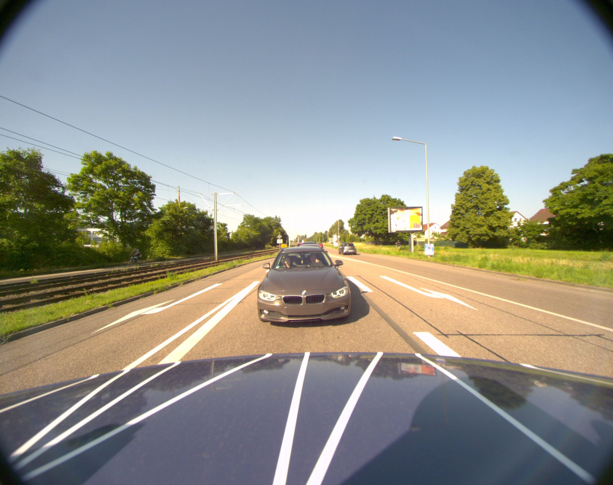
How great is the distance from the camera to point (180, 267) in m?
18.2

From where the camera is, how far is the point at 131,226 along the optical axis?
2447 centimetres

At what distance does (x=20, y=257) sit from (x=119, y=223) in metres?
8.95

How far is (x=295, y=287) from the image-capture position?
396 centimetres

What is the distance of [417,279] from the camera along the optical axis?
9.48 metres

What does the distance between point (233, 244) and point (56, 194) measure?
35.4 m

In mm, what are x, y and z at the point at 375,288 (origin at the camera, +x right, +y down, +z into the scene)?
(2383, 1544, 7596)

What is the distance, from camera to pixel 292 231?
79978mm

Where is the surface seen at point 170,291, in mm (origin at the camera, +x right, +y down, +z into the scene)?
(-5425, 1831, 8515)

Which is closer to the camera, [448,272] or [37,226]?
[448,272]

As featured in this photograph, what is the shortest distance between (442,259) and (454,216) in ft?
105

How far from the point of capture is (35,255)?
16.3 meters

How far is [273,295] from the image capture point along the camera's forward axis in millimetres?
3795

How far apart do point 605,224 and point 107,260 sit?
166 ft

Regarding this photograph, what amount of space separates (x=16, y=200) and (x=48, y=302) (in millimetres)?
12851

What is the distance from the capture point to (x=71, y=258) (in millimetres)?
18617

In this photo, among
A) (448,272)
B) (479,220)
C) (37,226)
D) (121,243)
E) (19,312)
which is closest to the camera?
(19,312)

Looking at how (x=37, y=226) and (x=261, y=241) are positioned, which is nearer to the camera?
(x=37, y=226)

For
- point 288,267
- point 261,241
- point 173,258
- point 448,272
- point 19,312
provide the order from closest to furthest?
point 288,267 < point 19,312 < point 448,272 < point 173,258 < point 261,241

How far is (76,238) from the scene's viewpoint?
6388 centimetres

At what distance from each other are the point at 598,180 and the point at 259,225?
221ft

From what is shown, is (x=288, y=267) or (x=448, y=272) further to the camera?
(x=448, y=272)

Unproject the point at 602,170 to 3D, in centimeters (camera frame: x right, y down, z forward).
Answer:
(2947, -744, 2154)
